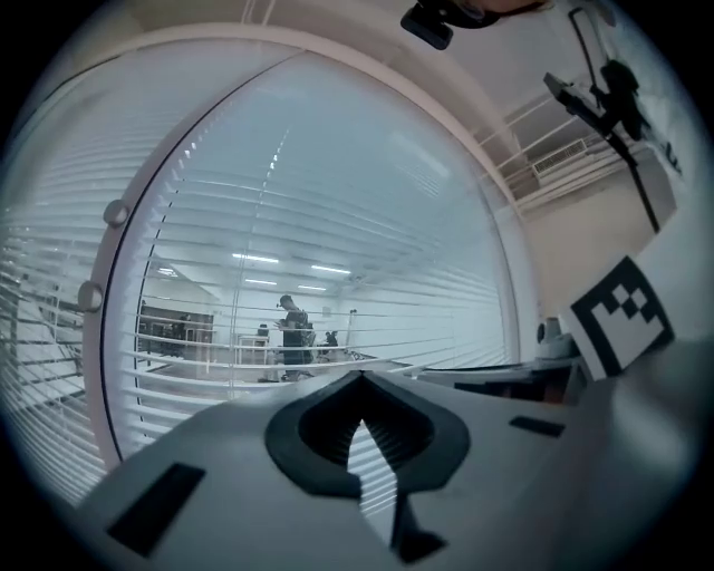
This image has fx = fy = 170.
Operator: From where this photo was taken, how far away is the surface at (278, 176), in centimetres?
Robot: around 21.1 centimetres
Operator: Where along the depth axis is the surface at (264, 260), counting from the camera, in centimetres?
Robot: around 18.9 centimetres
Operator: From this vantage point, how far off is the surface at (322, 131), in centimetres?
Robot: around 27.7 centimetres
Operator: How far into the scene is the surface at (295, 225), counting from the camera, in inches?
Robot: around 8.3 inches
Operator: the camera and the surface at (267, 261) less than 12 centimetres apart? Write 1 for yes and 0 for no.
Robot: 0
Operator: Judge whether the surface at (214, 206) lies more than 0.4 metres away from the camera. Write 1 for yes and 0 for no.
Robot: 0
